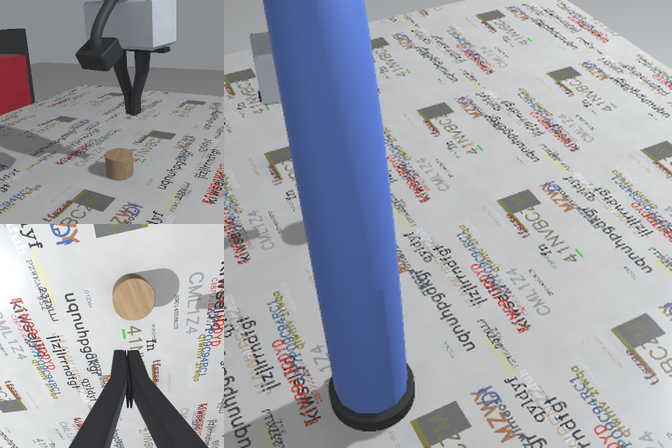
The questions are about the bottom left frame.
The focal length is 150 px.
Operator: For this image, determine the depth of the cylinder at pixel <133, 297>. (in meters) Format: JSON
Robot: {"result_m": 0.153}
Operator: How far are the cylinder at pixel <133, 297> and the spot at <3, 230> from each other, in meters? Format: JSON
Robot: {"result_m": 0.149}
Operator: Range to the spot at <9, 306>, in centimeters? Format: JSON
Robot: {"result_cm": 19.5}
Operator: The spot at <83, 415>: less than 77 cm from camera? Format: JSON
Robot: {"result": true}
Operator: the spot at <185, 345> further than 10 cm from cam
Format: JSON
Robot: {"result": true}
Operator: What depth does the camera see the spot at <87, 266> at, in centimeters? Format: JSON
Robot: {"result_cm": 17.0}
